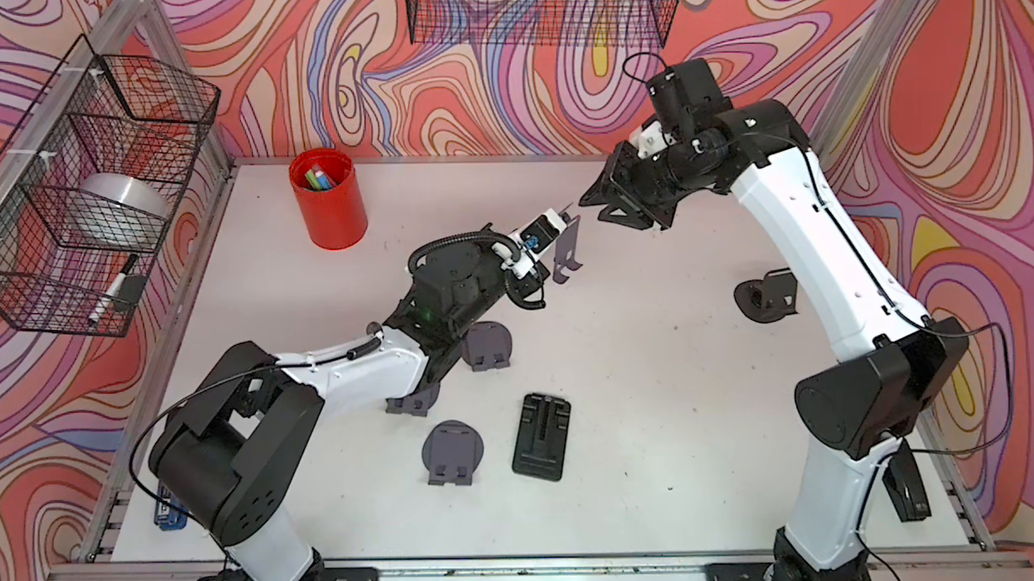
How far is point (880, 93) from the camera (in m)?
1.060
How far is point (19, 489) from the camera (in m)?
0.733
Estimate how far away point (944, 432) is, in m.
0.925
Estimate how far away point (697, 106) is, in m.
0.616
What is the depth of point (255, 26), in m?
1.039
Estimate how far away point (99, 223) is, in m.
0.730
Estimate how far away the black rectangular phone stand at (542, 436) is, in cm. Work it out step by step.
Opposite edges: (533, 477), (550, 394)
Actual size: about 11.3 cm
Size in the image = sqrt((550 - 533)^2 + (477 - 394)^2) = 85 px
Focal length: about 620 px
Distance = focal length * actual size / size in the image = 620 * 11.3 / 85 = 82.4 cm
